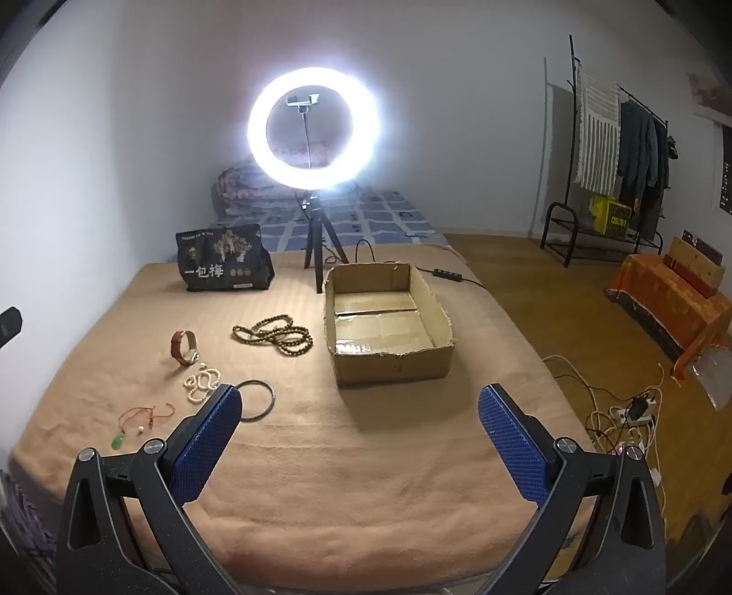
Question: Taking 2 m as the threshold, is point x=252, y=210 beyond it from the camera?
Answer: No.

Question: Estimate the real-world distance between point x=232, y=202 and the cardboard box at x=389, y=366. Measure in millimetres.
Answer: Approximately 1255 mm.

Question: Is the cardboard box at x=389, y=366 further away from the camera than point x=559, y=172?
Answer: No.

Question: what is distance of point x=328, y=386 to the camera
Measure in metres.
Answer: Approximately 0.378 m.

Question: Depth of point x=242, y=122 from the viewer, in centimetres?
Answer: Approximately 132.1 cm.

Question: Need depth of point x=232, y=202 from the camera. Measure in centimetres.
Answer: Approximately 123.7 cm.

